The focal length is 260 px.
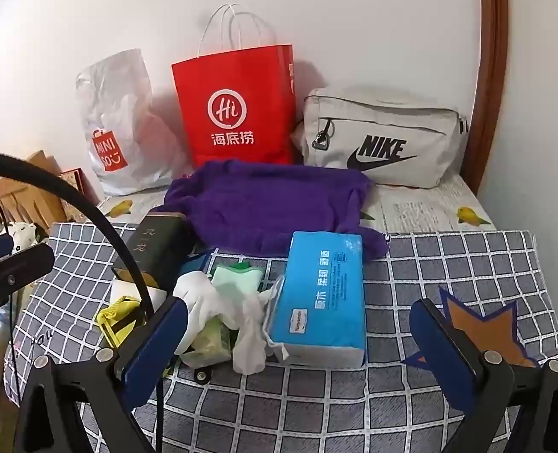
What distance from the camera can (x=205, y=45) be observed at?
1.632ft

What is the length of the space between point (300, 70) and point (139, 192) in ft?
1.56

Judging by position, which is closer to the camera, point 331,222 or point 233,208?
point 331,222

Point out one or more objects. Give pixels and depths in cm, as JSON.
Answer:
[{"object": "blue tissue pack", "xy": [321, 296], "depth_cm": 25.4}]

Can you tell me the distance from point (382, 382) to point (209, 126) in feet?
1.76

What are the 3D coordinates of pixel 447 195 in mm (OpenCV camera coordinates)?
(348, -64, 463)

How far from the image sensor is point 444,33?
400mm

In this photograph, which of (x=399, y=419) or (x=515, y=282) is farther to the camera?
(x=515, y=282)

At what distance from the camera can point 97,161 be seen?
512 mm

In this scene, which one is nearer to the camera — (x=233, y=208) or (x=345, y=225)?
(x=345, y=225)

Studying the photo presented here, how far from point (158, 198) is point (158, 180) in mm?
40

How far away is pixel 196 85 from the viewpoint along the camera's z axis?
1.510 ft

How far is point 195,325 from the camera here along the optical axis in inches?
9.50

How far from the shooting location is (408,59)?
0.47 m

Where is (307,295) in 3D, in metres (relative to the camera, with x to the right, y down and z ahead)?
(0.028, 0.069, 0.259)

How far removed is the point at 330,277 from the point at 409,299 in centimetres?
12.1

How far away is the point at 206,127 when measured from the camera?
520 mm

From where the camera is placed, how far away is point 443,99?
511 mm
